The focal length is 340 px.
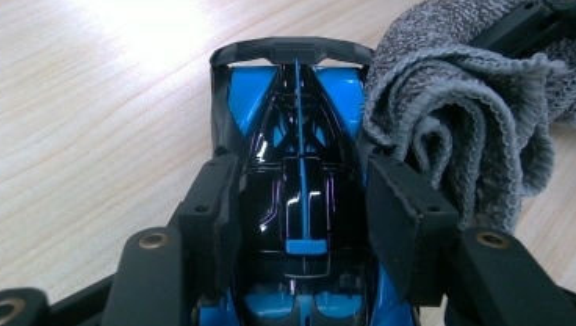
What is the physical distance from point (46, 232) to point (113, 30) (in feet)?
0.389

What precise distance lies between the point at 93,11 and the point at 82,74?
0.168 feet

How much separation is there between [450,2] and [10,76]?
214 millimetres

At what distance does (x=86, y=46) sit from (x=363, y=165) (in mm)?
167

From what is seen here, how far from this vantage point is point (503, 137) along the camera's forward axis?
0.110 metres

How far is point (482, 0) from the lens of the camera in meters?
0.145

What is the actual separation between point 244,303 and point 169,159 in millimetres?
84

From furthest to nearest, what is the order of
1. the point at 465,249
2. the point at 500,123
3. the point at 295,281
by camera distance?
the point at 500,123, the point at 295,281, the point at 465,249

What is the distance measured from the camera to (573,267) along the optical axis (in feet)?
0.446

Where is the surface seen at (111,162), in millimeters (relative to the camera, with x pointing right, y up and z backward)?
(-78, 0, -146)

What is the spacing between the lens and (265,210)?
3.70 inches

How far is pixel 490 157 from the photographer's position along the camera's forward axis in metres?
0.116

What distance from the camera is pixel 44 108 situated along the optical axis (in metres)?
0.158

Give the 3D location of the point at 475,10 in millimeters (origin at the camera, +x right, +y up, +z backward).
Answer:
(77, 63, -144)

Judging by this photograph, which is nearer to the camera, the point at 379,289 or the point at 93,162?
the point at 379,289

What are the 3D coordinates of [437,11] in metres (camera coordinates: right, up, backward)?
(0.061, 0.061, -0.140)

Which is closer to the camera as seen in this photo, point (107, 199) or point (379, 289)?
point (379, 289)

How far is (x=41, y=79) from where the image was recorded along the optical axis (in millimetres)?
168

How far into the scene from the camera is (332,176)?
9.9 centimetres

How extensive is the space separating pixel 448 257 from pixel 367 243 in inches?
1.11

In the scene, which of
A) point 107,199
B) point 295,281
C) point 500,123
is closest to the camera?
point 295,281

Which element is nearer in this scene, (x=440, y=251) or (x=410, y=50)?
(x=440, y=251)

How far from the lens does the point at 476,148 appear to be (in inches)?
4.52
